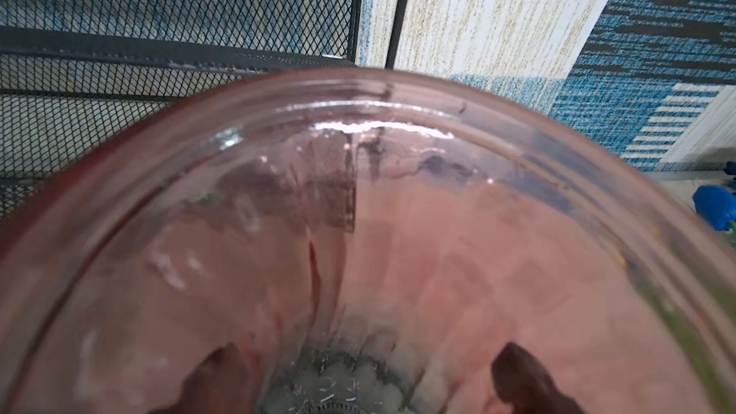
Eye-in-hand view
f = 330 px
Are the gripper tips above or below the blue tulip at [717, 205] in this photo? below
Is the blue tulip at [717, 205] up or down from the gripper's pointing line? down
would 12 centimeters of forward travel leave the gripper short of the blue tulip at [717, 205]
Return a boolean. true
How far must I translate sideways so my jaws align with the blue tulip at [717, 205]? right 33.9 centimeters
